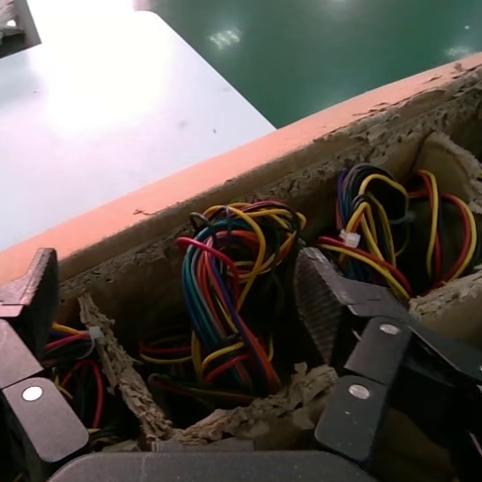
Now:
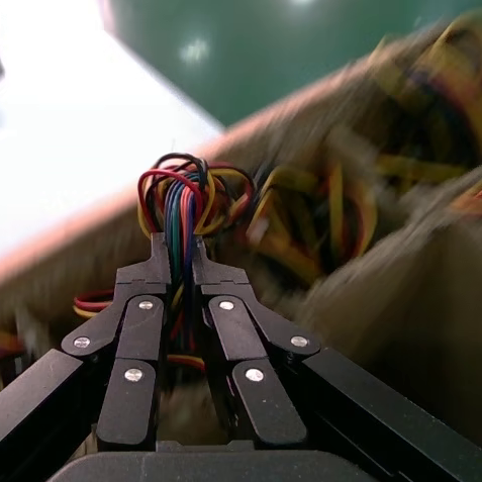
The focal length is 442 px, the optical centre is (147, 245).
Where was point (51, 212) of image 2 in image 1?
[81, 189]
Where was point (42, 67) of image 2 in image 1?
[82, 37]
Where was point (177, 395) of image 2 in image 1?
[254, 411]
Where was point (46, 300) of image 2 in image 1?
[111, 289]
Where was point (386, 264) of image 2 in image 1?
out of view
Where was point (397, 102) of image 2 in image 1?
out of view
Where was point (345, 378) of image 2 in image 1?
on the gripper
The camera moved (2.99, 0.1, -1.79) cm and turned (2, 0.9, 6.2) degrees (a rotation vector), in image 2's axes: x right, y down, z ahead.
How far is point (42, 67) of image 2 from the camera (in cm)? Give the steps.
In image 1: (82, 37)
Lens distortion: small
With the camera's turn undone = (82, 37) rotated by (-2, -0.9, -6.2) degrees = (55, 63)
Parallax in x = 55 - 42 = 13 px
Pixels from centre = 55 - 147 = -92 px
Depth = (focal length × move right - pixels from centre × move ahead) / parallax = (442 × 2.99 - (-92) × (-1.79)) / 13 = (1321.58 - 164.68) / 13 = 1156.9 / 13 = 89.0 cm
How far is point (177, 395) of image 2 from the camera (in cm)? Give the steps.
In image 1: (254, 411)
Lens distortion: small
With the camera's turn undone = (254, 411) rotated by (-2, -0.9, -6.2) degrees = (266, 416)
Parallax in x = 266 - 177 = 89 px
Pixels from centre = 266 - 147 = 119 px
Depth = (focal length × move right - pixels from centre × move ahead) / parallax = (442 × 2.99 - 119 × (-1.79)) / 89 = (1321.58 - (-213.01)) / 89 = 1534.59 / 89 = 17.2 cm
